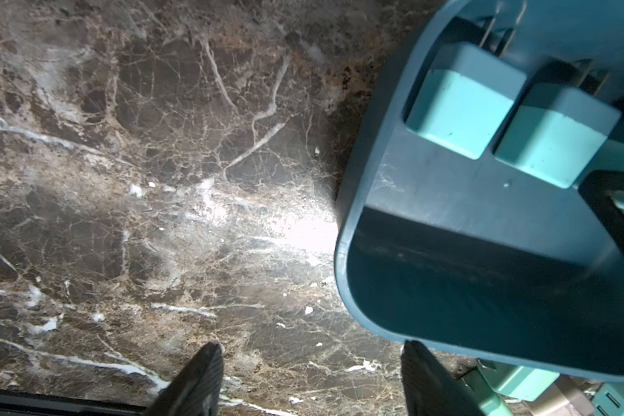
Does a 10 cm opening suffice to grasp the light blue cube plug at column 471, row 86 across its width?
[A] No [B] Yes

B

